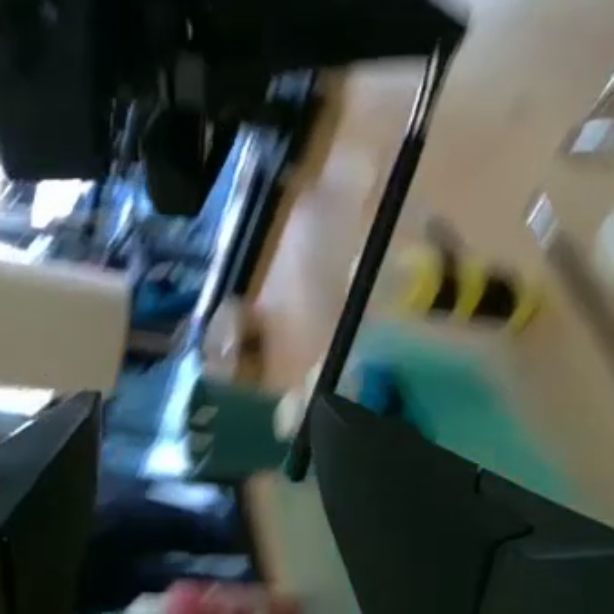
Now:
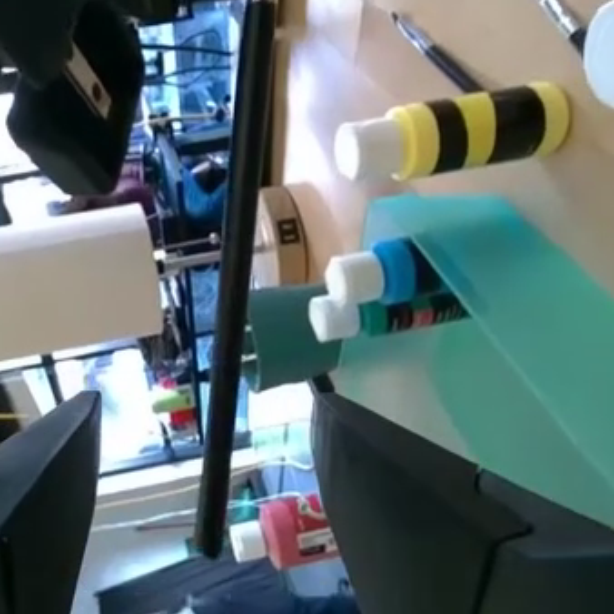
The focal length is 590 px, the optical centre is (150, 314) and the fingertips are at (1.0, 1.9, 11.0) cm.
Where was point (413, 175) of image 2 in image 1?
[409, 310]
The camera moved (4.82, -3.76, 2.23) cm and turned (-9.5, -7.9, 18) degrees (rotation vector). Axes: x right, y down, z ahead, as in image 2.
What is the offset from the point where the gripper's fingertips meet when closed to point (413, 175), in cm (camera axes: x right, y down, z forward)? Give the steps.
In image 1: (409, 310)
Lens distortion: small
Corrected for the turn = (409, 310) rotated by (9.5, 7.9, -18) degrees = (489, 106)
Disparity in x = 489 − 413 = 76 px
Pixels from centre = 489 − 150 = 339 px
Depth = (focal length × move right − pixels from centre × move ahead) ÷ disparity = (590 × 4.82 − 339 × 2.23) ÷ 76 = (2843.8 − 755.97) ÷ 76 = 2087.83 ÷ 76 = 27.5 cm
Right of the camera = (x − centre x) × depth ÷ focal length = (413 − 150) × 27.5 ÷ 590 = 12.3 cm
Down from the camera = (y − centre y) × depth ÷ focal length = (175 − 314) × 27.5 ÷ 590 = -6.5 cm
From the fingertips = (right, down, depth) − fingertips = (12.3, -6.5, 27.5) − (1.0, 1.9, 11.0) = (11.3, -8.4, 16.5) cm
Would closing now pinch that exact spot? no
